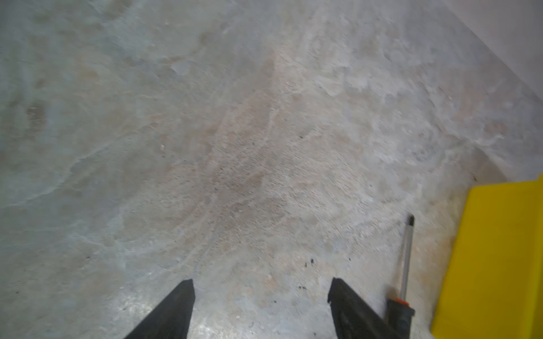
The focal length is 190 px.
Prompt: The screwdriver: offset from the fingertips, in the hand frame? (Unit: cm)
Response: right by 15.0 centimeters, down by 13.3 centimeters, forward by 5.9 centimeters

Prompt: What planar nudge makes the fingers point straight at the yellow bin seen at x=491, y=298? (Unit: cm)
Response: right by 24.7 centimeters, down by 11.7 centimeters

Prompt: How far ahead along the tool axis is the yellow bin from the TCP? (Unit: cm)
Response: 6.4 centimeters

